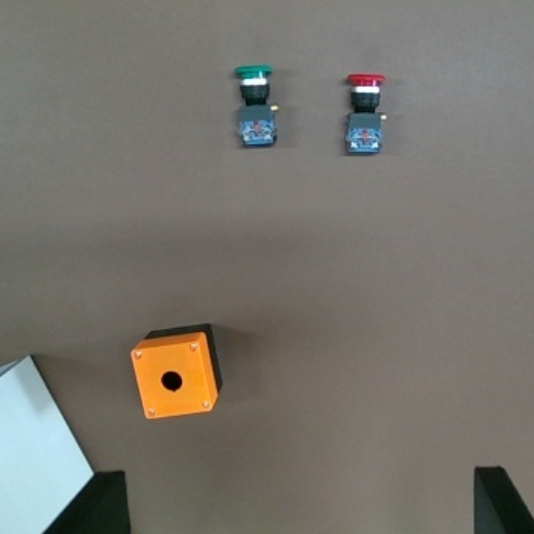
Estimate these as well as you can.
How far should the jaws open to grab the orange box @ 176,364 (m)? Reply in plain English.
Probably around 0.084 metres.

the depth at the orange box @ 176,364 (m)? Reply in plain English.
It's about 0.609 metres away.

